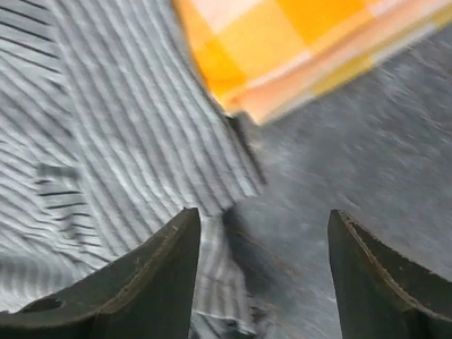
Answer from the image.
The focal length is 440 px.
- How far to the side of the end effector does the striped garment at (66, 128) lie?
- 0.093 m to the left
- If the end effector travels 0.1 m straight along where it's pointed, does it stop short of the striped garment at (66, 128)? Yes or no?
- no
